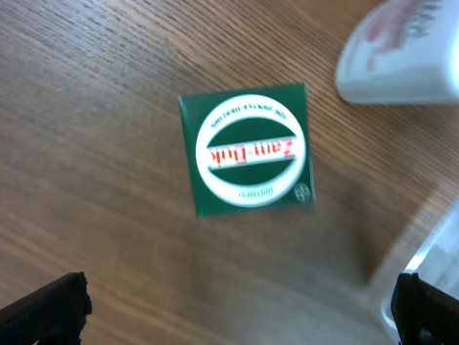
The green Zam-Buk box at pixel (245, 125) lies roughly 86 millimeters from the fingertips.
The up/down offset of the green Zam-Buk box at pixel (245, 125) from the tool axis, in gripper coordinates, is 25 millimeters up.
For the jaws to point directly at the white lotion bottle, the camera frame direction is up.
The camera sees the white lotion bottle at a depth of 97 millimeters.
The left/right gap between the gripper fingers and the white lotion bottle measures 60 millimeters right.
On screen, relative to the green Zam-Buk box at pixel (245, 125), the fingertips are lower.
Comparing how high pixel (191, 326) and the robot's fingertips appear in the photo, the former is lower.
